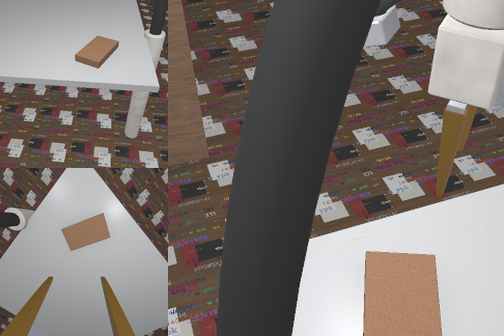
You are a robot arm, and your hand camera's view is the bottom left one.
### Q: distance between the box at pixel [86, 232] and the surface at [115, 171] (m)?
approx 0.93 metres

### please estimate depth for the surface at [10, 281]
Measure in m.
I'd say 0.51 metres.

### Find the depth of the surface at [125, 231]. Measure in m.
0.39 metres from the camera.

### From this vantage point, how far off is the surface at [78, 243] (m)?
Approximately 0.39 metres.

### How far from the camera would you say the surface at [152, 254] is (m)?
0.42 metres from the camera.

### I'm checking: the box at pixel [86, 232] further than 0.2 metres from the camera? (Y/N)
Y.

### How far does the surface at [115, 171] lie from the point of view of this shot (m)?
I'd say 0.90 metres.

